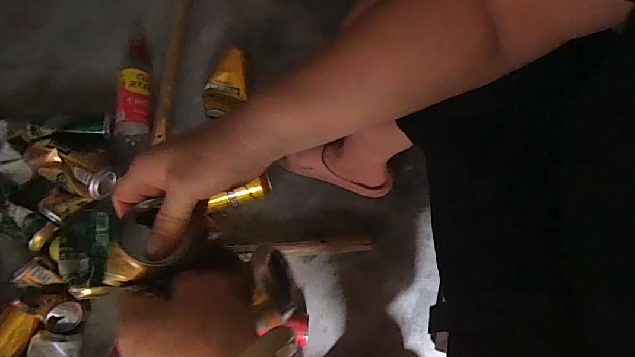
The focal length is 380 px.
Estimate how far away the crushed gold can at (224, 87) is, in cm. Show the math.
Opposite edges: (227, 49), (229, 112)
Real span ≈ 13.2 cm
Span in pixels = √((229 − 227)² + (112 − 49)²) = 63 px
Distance from the camera = focal length × real span / span in pixels = 380 × 13.2 / 63 = 79.6 cm
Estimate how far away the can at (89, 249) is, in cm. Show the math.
Opposite edges: (89, 209), (84, 299)
Real span ≈ 16.5 cm
Span in pixels = √((89 − 84)² + (299 − 209)²) = 90 px
Distance from the camera = focal length × real span / span in pixels = 380 × 16.5 / 90 = 69.7 cm
